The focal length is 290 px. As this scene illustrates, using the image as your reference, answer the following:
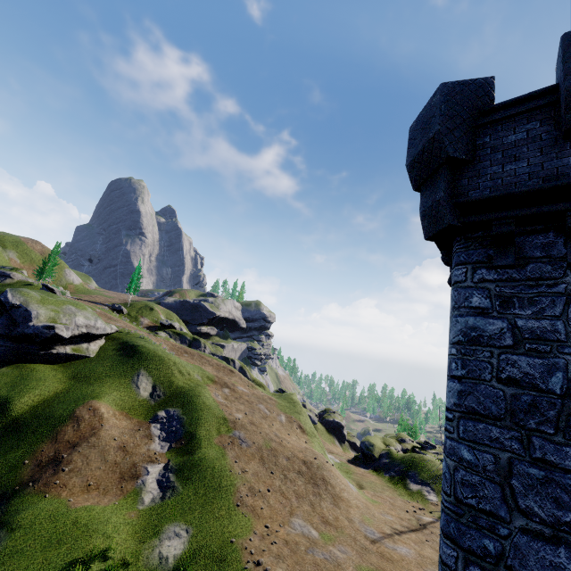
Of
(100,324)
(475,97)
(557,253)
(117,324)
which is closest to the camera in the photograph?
(557,253)

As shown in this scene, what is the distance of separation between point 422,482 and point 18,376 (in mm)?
41782

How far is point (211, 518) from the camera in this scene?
58.5 feet

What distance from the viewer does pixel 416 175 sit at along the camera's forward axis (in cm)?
681

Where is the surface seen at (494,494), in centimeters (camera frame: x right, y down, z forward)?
(338, 338, 461)

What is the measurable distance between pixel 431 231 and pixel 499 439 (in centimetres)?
406

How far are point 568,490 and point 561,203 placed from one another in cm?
441

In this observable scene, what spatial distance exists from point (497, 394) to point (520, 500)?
1532 mm

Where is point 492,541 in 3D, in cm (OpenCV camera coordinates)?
(325, 401, 448)

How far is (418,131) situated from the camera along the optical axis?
266 inches

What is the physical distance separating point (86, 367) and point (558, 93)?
39.5 metres

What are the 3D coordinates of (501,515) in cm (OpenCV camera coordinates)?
(341, 362, 450)

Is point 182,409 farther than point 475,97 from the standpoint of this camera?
Yes

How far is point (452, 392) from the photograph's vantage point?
5.42m

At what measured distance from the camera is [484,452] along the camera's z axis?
4.83m

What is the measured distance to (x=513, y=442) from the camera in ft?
15.2

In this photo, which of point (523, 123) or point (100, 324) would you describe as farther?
point (100, 324)

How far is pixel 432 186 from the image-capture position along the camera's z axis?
20.6ft

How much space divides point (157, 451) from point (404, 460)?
2836 centimetres

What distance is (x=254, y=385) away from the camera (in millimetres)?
42188

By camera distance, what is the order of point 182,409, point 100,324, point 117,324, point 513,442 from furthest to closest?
point 117,324
point 100,324
point 182,409
point 513,442

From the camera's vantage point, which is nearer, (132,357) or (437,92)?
(437,92)

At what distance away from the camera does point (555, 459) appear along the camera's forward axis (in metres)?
4.30
